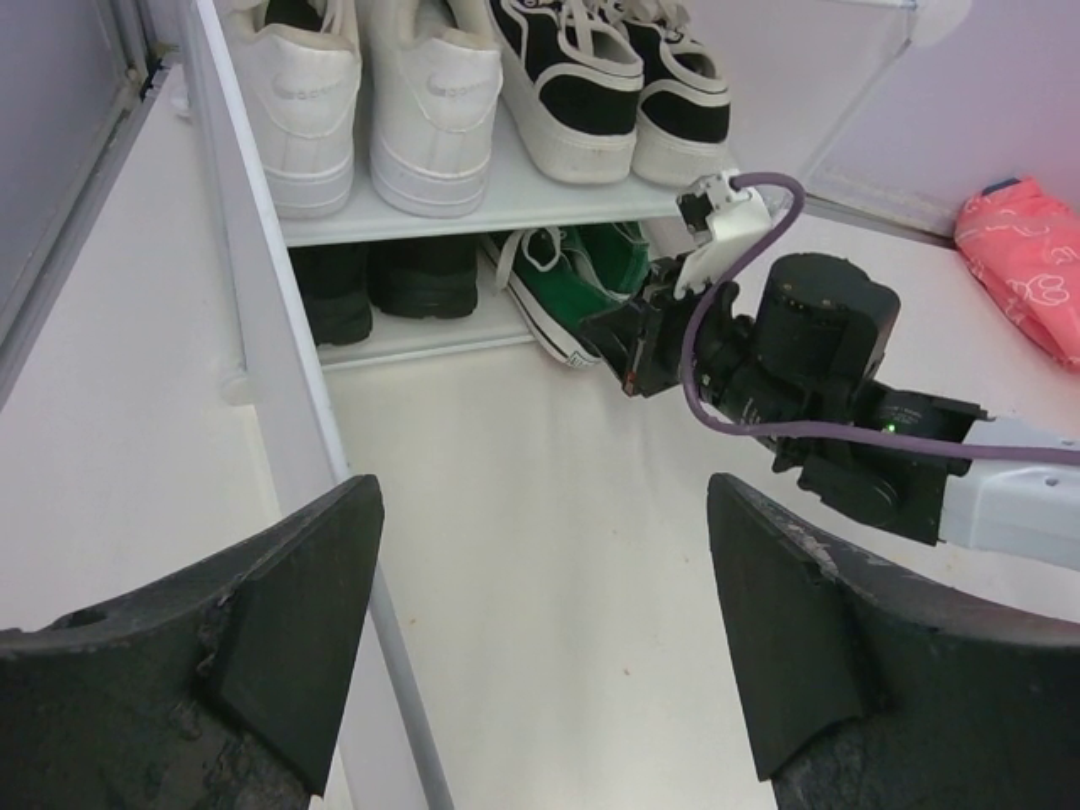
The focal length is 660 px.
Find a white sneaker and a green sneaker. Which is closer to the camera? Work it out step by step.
White sneaker: pixel (436, 71), depth ≈ 34.1 cm
Green sneaker: pixel (542, 262), depth ≈ 54.6 cm
Compare the depths: 34.1 < 54.6
Closer: white sneaker
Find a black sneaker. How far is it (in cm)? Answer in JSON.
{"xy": [422, 277], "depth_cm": 50.3}
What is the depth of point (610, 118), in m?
0.438
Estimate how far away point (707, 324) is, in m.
0.433
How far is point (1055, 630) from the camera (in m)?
0.064
